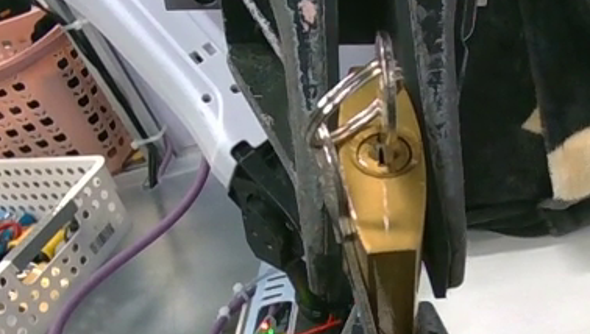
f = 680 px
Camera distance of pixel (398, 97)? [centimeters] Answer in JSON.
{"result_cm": 10.4}
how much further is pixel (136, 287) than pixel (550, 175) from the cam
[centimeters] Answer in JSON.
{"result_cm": 19.6}
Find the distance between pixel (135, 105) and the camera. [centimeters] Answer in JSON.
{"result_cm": 80.0}
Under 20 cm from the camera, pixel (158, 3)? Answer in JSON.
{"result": false}
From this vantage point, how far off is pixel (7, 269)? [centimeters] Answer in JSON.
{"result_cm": 58.6}
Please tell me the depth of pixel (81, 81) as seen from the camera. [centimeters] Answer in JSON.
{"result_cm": 79.7}
